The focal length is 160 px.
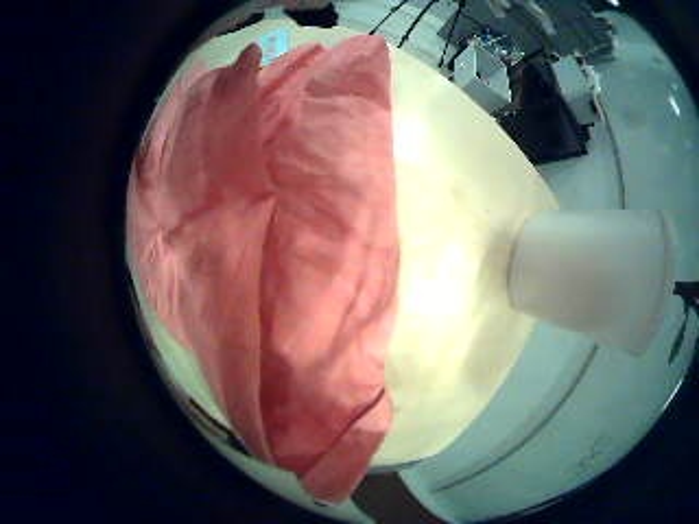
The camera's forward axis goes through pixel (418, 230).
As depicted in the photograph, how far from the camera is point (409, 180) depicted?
0.462 ft

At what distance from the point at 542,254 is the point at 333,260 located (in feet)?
0.71

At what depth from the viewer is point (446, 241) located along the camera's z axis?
0.16 meters

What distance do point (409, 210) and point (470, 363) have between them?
0.23 metres

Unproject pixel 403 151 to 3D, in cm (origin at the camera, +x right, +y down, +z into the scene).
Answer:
(-1.5, -7.0, 13.7)

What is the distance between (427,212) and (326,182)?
88 mm

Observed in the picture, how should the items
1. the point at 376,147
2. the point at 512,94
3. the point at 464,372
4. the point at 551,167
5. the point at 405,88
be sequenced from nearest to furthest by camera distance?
the point at 376,147 → the point at 405,88 → the point at 464,372 → the point at 512,94 → the point at 551,167

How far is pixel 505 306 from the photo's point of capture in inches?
8.39

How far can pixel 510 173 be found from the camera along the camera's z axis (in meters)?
0.20

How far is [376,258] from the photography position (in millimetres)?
121

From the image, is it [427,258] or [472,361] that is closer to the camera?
[427,258]

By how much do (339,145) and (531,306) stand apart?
0.27 metres

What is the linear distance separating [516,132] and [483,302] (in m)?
0.94

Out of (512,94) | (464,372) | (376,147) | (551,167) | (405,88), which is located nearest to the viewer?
(376,147)

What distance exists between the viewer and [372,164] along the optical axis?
0.11 metres

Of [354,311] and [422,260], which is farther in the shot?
[422,260]

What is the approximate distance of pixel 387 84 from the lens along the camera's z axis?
0.349 feet

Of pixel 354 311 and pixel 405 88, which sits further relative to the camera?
pixel 405 88

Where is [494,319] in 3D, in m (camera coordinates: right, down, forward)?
(0.108, 0.128, 0.204)

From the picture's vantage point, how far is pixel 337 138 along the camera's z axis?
0.09 m

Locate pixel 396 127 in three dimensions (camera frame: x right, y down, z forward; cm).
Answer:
(-2.1, -9.3, 13.2)

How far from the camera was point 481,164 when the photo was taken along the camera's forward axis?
0.18 meters

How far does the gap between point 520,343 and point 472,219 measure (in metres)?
0.29
